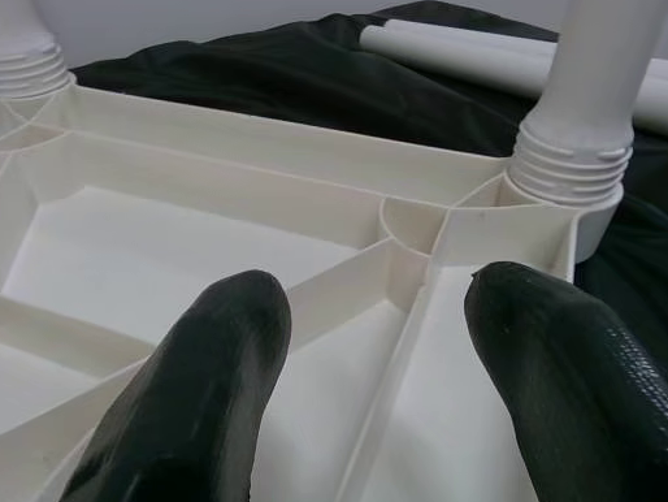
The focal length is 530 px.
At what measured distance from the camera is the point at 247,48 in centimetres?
44.2

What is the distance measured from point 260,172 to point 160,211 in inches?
2.37

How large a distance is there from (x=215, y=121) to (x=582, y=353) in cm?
27.6

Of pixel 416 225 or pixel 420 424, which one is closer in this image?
pixel 420 424

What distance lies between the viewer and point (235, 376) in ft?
0.22

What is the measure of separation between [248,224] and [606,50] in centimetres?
17.6

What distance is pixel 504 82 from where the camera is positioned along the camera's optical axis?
15.99 inches

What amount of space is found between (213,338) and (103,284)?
0.18 m

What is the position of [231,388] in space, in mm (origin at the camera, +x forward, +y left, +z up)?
(64, 12, -17)

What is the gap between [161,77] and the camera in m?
0.41

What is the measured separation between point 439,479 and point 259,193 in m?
0.17

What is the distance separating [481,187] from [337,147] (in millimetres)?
85

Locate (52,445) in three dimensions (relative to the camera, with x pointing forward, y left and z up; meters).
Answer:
(0.156, 0.084, -0.058)

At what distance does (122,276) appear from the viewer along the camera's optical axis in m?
0.24

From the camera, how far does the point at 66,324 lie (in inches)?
7.50

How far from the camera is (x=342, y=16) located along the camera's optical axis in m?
0.53

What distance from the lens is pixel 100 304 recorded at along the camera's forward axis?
0.725 feet

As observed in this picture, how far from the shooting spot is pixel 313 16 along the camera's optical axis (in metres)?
0.54

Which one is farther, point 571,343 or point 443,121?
point 443,121

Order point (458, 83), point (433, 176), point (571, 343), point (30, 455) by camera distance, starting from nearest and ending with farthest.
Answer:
1. point (571, 343)
2. point (30, 455)
3. point (433, 176)
4. point (458, 83)

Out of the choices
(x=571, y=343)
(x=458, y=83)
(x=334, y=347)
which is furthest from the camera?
(x=458, y=83)

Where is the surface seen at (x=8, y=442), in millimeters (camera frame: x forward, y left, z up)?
(148, 92, -54)

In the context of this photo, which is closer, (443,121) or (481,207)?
(481,207)
